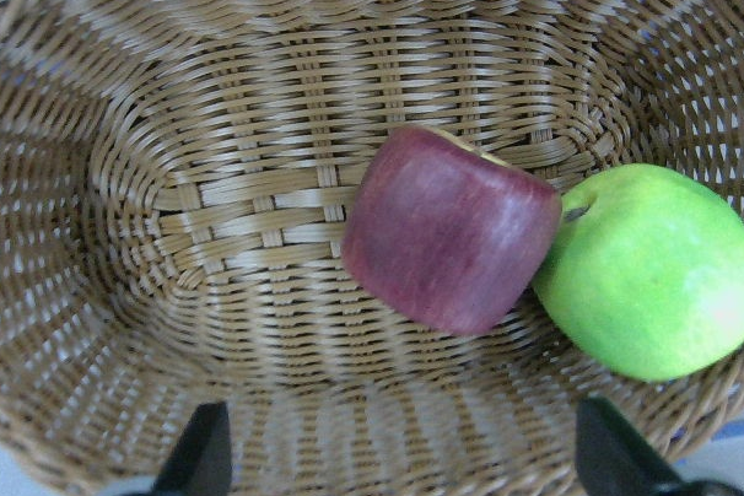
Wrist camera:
If the dark maroon apple at (449, 230) and the yellow-green apple at (650, 274) were swept rightward together in the camera's view, which of the yellow-green apple at (650, 274) or the dark maroon apple at (449, 230) would be at the back, liable to be bumped from behind?
The dark maroon apple.
To start with the rightmost of the two items in the image, which should the arm pick up, the yellow-green apple at (650, 274) or the dark maroon apple at (449, 230)?
The yellow-green apple.
